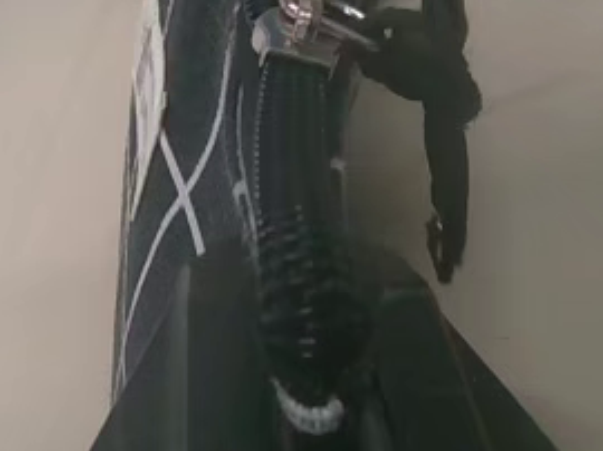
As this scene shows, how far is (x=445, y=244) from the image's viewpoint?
168 mm

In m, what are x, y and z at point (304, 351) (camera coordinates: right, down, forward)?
(0.000, 0.010, 0.070)

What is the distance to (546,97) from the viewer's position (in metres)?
0.176

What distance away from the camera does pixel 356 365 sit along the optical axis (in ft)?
0.230

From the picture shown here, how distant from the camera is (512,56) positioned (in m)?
0.190

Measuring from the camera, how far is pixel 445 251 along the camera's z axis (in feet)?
0.546

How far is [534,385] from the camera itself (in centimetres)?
13.9

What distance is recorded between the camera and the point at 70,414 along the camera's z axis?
0.229 metres

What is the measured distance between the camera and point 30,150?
372 mm

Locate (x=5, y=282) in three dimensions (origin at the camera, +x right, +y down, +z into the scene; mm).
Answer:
(-107, 21, 309)

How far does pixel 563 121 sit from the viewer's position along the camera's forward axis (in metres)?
0.168

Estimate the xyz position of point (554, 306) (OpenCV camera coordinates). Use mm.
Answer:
(40, 13, 145)
